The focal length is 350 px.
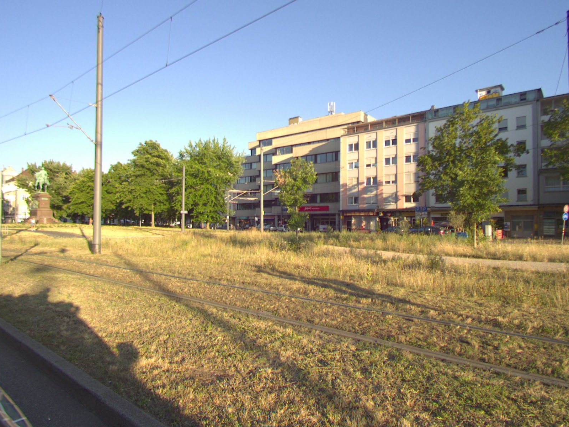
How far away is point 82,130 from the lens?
16.2 meters

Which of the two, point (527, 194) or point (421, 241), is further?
point (527, 194)

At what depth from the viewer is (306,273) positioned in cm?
1109

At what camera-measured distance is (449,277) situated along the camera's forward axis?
31.3 feet

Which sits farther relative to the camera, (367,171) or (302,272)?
(367,171)

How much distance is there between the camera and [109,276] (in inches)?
397

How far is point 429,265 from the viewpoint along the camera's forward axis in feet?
39.8

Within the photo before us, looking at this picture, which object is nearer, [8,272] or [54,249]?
[8,272]

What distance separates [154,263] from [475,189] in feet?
48.0

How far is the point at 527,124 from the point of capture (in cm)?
4502

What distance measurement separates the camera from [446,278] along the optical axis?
9342 mm

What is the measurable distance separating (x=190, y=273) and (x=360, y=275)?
4991mm

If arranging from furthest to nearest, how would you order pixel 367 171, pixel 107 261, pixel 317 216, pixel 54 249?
pixel 317 216
pixel 367 171
pixel 54 249
pixel 107 261

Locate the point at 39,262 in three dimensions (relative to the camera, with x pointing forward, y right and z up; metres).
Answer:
(13.71, -9.70, -1.89)

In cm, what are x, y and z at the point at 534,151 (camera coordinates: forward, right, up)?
(4441, 3046, 734)

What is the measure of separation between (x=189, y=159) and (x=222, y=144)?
21.3ft

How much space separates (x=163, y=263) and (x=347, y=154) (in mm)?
51566

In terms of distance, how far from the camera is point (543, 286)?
8.86 metres

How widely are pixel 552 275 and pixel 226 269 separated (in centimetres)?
942

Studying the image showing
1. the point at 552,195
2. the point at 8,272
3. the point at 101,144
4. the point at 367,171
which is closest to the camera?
the point at 8,272

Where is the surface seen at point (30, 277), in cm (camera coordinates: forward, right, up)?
(892, -656, -160)

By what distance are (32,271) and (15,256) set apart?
25.7 ft

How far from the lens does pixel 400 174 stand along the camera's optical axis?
180 feet
